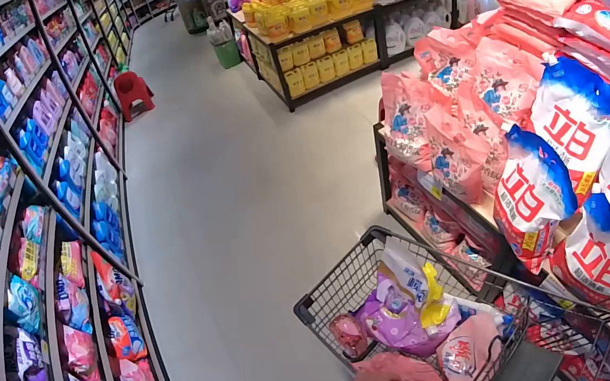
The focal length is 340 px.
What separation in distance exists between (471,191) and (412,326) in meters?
0.51

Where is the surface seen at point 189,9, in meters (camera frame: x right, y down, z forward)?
(-2.203, -3.095, 5.085)

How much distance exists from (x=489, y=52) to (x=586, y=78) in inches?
13.74

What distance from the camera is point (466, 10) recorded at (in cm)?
299.9

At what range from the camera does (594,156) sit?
25.96 inches

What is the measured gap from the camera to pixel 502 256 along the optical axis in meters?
1.04

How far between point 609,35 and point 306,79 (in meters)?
2.31

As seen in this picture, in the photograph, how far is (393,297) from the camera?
3.082 ft

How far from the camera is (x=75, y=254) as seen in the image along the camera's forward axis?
145.3 cm

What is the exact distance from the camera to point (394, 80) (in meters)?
1.17

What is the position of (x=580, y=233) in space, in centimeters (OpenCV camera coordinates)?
(72.9, 13.9, 67.2)

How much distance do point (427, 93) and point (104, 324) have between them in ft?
6.13

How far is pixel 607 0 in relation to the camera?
21.58 inches

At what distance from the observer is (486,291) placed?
1.32 m

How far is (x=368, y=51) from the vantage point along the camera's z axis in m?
2.86

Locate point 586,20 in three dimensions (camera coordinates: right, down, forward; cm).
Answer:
(77.3, -47.3, 59.2)

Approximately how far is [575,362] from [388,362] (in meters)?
0.88

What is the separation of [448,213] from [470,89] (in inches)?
24.13

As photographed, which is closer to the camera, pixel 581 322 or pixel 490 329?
pixel 490 329
